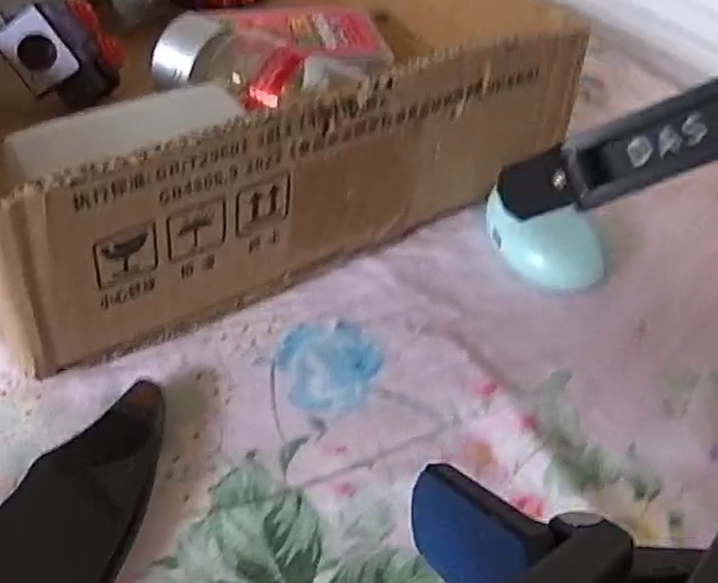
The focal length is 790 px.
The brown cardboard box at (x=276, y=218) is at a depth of 25.4 centimetres.
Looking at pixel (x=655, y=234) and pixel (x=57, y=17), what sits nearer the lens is pixel (x=57, y=17).
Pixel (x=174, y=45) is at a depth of 29.4 centimetres.
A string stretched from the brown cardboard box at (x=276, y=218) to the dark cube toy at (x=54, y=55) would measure 12.1 centimetres.
